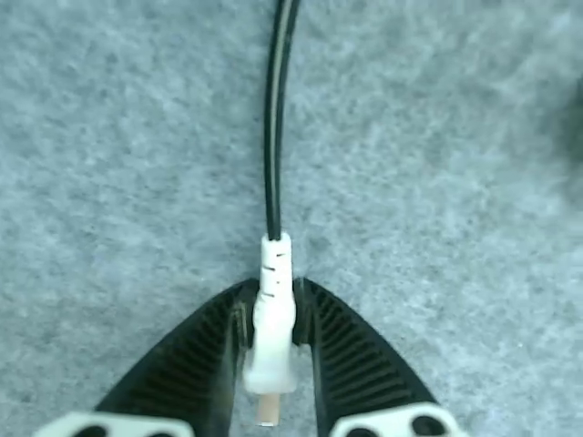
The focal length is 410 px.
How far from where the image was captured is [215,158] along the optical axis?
4.11 inches

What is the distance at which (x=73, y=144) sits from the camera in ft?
0.338

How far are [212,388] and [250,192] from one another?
4.8 cm

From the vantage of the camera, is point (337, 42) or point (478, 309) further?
point (478, 309)

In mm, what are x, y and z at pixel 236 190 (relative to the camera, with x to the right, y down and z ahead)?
(-17, -7, 108)

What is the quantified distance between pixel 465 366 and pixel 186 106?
4.47 inches

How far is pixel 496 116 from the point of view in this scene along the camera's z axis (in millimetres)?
100

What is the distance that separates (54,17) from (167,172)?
4.2cm

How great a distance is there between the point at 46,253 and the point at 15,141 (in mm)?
32

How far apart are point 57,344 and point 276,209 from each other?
3.32 inches

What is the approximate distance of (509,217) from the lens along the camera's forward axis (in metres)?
0.111

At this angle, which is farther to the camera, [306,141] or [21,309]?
[21,309]

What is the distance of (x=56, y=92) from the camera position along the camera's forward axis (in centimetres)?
9.8

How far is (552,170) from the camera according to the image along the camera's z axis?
106mm

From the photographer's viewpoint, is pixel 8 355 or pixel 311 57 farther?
pixel 8 355

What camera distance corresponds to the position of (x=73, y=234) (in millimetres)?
113

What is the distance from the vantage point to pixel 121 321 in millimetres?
124

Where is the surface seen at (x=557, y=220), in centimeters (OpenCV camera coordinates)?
(6.9, 0.0, 11.1)

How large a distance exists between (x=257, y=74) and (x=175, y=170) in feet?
0.106

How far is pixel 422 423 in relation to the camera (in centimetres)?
7.5

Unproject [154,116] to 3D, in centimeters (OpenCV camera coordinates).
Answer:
(-3.6, -2.5, 10.0)
